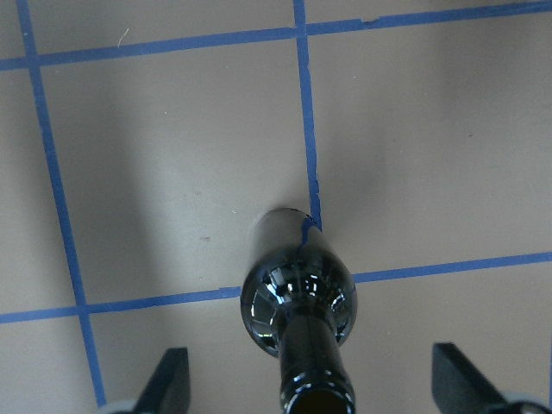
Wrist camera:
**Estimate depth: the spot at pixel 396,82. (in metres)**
Close to 0.367 m.

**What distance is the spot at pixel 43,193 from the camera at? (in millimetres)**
376 mm, roughly.

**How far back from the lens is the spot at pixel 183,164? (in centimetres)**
Estimated at 37.5 cm.

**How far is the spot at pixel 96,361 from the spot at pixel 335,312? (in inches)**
Looks like 11.9 in.

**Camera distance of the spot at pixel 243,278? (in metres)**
I'd estimate 0.397 m.

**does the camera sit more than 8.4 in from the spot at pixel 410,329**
Yes.

